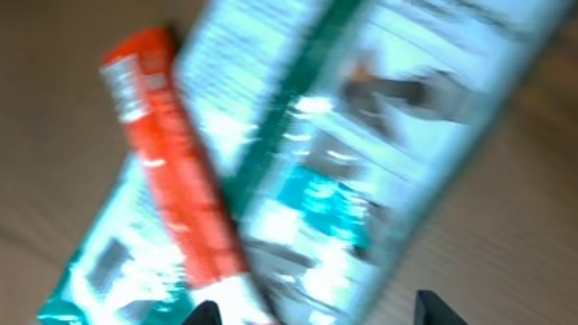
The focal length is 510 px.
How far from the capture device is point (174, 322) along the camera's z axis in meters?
0.240

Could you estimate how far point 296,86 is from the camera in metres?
0.216

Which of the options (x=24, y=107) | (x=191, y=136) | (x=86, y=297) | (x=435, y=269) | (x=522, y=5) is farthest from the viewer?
(x=24, y=107)

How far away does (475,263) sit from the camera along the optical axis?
207 mm

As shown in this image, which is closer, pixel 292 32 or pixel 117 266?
pixel 292 32

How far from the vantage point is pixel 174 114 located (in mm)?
236

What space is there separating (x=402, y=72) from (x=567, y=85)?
6.5 cm

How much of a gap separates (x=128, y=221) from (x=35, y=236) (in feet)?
0.238

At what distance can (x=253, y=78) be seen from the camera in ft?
0.735

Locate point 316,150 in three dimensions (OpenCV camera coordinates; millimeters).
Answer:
(12, -5, 212)

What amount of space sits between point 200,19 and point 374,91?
0.099m

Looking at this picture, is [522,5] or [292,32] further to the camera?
[292,32]

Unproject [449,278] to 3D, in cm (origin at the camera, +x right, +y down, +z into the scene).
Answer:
(6.7, 4.9, 21.1)

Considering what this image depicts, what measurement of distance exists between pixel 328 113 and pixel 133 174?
0.343 feet

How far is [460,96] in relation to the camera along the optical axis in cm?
19.7

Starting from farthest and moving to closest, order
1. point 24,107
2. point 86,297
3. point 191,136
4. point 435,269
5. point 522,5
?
point 24,107 > point 86,297 > point 191,136 > point 435,269 > point 522,5

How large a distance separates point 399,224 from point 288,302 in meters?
0.059

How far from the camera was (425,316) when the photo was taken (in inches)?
3.26

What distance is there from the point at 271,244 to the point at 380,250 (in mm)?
48

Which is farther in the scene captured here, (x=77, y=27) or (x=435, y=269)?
(x=77, y=27)

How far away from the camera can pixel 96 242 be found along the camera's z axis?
0.843 feet

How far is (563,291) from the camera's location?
0.196m

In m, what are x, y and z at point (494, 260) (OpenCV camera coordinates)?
(0.084, 0.040, 0.205)
